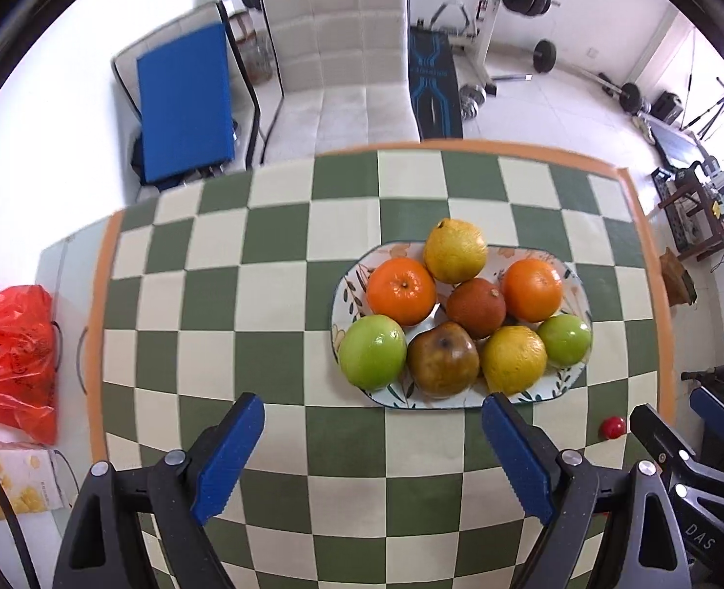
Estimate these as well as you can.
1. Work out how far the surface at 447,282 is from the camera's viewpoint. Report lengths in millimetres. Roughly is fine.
252 millimeters
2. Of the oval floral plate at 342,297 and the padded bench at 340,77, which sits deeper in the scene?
The padded bench
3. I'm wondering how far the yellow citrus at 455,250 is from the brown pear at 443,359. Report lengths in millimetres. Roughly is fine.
87 millimeters
